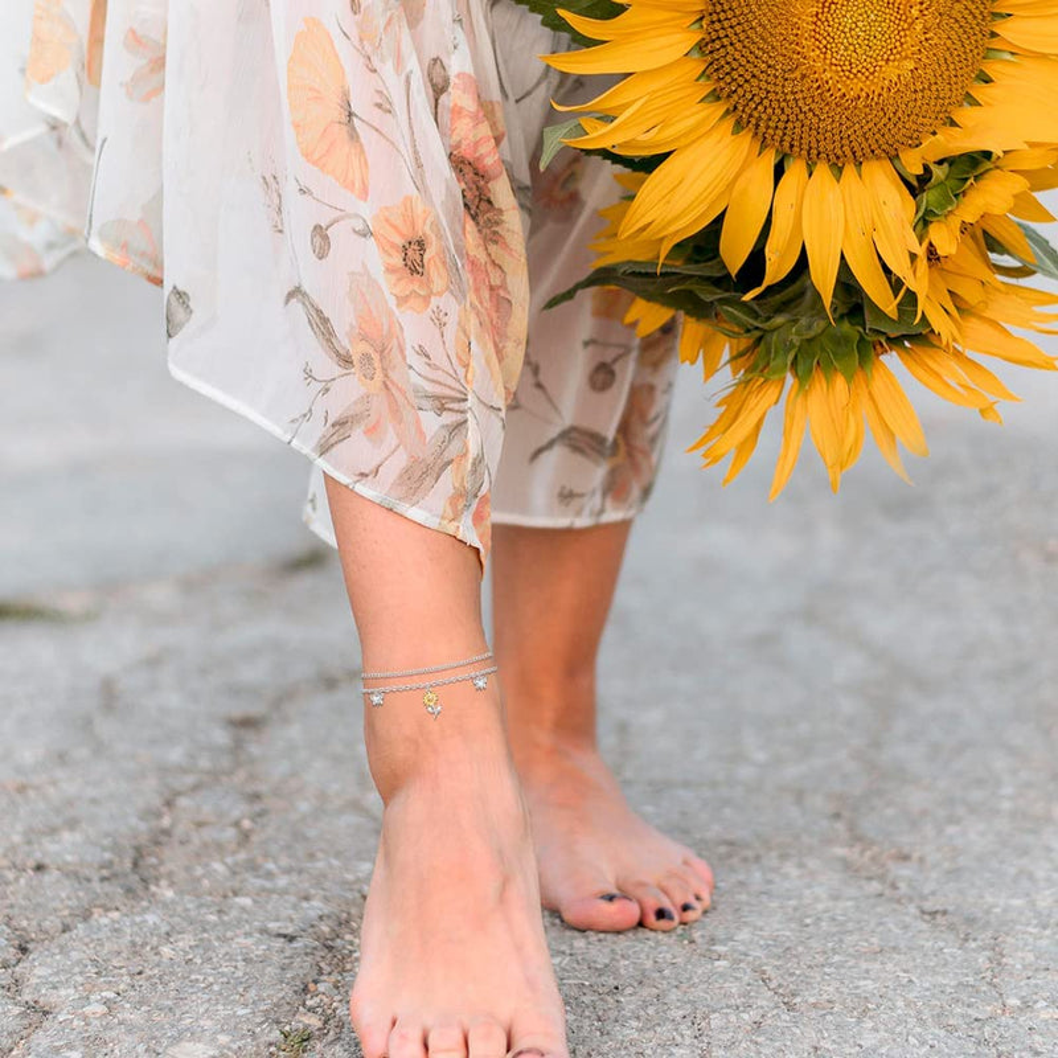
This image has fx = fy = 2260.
- How far does the camera sit from the anklet chain seen at (430,685)? Round it.
- Estimated at 118 cm.
